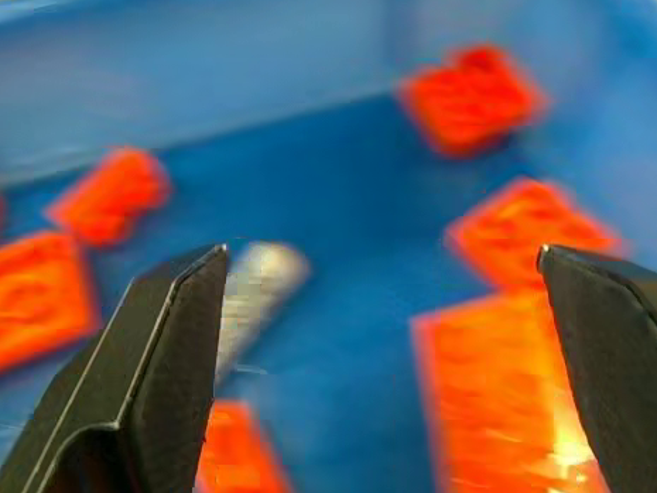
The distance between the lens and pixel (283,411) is 14.6 cm.
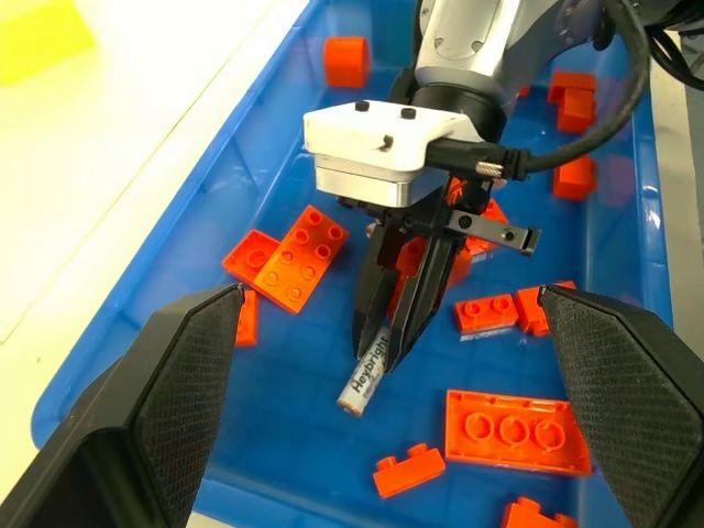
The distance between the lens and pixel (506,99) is 19.1 cm.
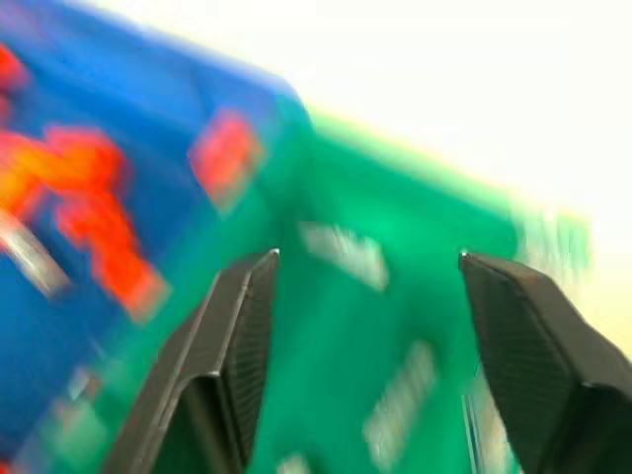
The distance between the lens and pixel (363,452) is 16.9 cm.
